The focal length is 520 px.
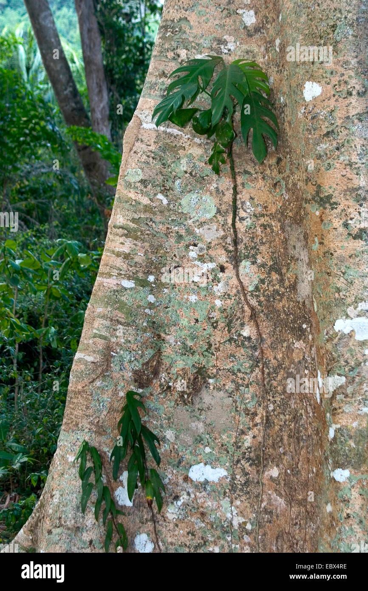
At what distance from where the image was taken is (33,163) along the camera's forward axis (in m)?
7.97

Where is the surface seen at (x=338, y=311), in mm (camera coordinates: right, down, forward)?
(595, 61, 1988)

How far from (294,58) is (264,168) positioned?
46 cm

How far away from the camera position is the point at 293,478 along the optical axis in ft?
6.82

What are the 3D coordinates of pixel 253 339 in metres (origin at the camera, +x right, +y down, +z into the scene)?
(0.30, 0.19, 2.19)

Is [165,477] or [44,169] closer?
[165,477]

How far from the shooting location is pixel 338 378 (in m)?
1.96

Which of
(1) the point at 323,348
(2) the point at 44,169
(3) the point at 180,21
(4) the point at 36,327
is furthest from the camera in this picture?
(2) the point at 44,169

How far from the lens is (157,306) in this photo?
2.23m

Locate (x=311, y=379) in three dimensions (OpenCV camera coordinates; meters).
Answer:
(0.53, 0.35, 2.14)

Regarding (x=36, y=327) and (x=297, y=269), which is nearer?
(x=297, y=269)

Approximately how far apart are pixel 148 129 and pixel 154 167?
0.60 ft

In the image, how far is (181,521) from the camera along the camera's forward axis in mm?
2121

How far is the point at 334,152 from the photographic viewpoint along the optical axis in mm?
2047

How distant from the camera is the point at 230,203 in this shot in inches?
89.6

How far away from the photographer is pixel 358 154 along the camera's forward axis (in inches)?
79.3

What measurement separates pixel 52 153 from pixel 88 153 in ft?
8.50

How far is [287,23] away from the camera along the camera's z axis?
225cm

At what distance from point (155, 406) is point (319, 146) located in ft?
4.15

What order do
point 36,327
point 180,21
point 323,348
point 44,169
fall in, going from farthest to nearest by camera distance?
point 44,169
point 36,327
point 180,21
point 323,348

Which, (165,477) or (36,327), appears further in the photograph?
(36,327)

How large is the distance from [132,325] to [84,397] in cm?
36

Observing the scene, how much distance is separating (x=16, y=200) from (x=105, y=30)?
2.91 meters
